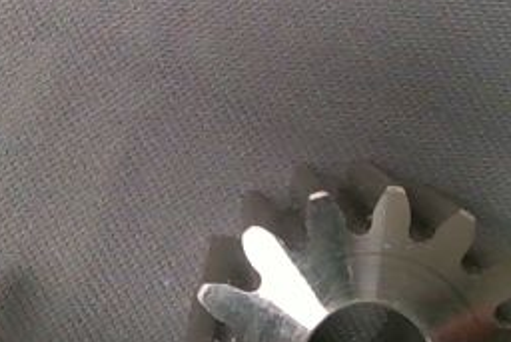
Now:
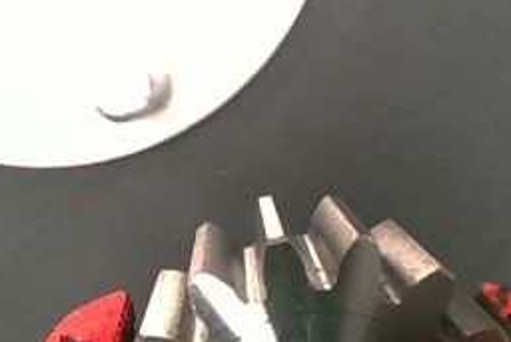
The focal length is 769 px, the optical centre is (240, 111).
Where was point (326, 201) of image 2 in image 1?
on the gripper
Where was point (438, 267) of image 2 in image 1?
on the gripper
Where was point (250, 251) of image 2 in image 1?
on the gripper
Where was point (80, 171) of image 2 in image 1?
out of view
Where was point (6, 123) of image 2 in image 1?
out of view
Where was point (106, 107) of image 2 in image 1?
out of view
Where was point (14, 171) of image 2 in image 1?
out of view
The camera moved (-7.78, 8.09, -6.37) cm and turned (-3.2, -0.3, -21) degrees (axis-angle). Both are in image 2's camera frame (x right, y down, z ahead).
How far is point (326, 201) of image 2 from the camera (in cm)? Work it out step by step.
Match in image 1: it moves with the camera, so can't triangulate
Depth by eye: about 10.1 cm
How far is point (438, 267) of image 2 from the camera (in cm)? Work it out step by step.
Match in image 1: it moves with the camera, so can't triangulate
Depth by eye: about 7.9 cm
